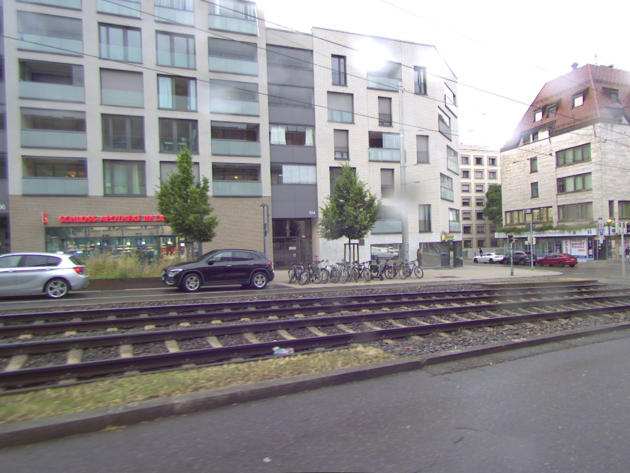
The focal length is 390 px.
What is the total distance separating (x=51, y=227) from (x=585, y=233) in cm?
4945

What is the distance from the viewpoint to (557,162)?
4569cm

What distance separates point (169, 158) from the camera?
26993 mm

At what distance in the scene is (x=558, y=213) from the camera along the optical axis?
4582 cm

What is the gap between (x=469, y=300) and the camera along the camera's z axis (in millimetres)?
11858

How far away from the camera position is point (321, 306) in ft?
32.0

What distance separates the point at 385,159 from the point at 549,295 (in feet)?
67.2

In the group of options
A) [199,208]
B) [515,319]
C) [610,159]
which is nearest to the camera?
[515,319]

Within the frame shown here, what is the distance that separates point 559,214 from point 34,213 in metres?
51.6

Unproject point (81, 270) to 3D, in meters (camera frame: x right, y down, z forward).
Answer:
(-7.85, 1.12, 13.38)

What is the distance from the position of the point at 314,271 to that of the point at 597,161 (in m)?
38.6

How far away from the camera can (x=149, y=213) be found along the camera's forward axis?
87.0 ft

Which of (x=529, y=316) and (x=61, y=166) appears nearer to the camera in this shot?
(x=529, y=316)

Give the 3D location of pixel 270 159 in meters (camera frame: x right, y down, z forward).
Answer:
(-3.36, -5.57, 29.44)

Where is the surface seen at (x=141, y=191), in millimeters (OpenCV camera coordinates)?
(-11670, -2923, 26647)

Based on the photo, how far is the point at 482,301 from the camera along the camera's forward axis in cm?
1025

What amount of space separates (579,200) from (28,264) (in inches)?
1967

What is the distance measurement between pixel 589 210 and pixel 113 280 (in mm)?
46671

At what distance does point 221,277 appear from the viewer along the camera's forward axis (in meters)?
15.3

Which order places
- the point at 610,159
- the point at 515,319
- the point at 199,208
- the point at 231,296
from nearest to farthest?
the point at 515,319 → the point at 231,296 → the point at 199,208 → the point at 610,159

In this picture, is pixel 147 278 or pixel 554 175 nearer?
pixel 147 278

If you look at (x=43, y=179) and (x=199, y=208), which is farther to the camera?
(x=43, y=179)

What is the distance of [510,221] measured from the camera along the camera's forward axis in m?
52.6
